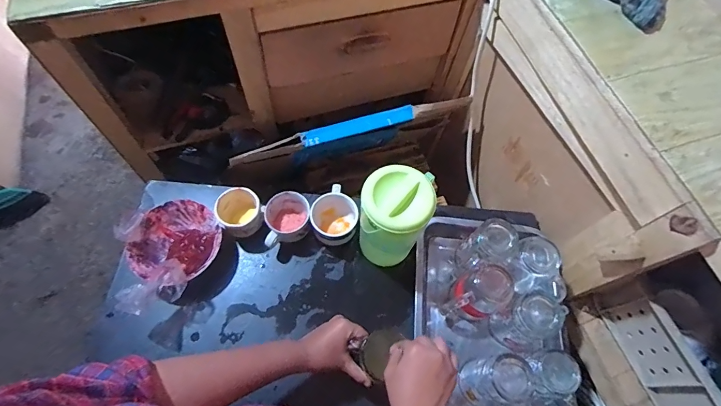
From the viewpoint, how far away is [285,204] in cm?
74.9

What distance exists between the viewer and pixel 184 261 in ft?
2.20

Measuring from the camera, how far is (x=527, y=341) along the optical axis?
0.64 metres

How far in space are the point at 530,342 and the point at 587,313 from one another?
0.18 m

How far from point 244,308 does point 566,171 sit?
0.63 metres

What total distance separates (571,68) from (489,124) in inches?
11.48

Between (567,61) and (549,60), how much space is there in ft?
0.12

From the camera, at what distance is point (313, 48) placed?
0.77 m

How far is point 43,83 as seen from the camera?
188.2 centimetres

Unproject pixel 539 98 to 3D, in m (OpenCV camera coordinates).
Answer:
(0.320, -0.188, 0.689)

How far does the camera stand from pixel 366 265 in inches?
28.76

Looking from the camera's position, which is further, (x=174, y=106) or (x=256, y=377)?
(x=174, y=106)

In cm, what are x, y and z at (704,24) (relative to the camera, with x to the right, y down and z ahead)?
(56.1, -29.1, 62.7)

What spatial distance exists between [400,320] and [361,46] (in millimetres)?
550

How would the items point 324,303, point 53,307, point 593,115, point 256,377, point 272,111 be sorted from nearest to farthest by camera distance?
point 256,377
point 593,115
point 324,303
point 272,111
point 53,307

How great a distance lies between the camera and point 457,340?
68.1 centimetres

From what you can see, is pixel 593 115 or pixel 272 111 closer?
pixel 593 115

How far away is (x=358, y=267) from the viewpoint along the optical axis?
73.0cm

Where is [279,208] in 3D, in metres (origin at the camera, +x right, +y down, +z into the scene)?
(-0.157, 0.010, 0.741)

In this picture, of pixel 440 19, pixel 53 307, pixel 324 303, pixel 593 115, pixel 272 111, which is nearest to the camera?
pixel 593 115

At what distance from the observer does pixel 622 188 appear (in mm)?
561

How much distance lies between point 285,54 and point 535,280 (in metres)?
0.64

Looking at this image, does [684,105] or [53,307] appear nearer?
[684,105]
